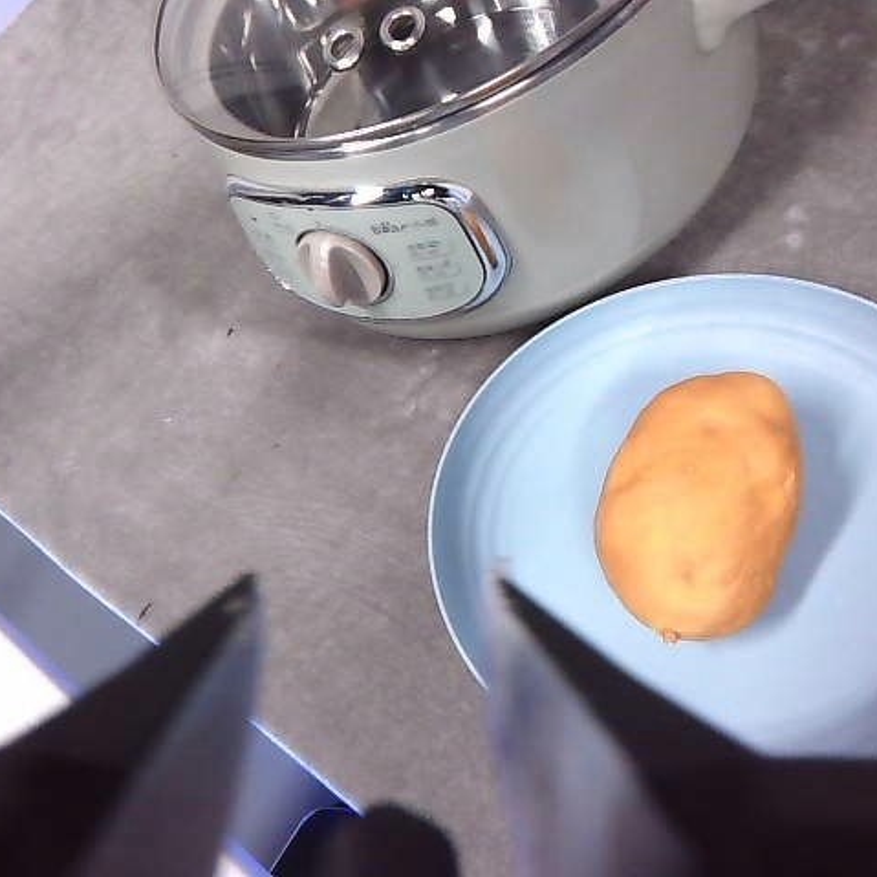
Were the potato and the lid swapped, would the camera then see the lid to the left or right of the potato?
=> right
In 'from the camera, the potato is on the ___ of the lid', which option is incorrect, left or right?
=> left
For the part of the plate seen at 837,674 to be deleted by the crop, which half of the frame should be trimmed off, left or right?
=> right
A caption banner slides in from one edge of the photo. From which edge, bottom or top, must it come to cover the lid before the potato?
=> top
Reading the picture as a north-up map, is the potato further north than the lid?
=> no
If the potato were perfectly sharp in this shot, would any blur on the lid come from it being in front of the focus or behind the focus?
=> behind the focus
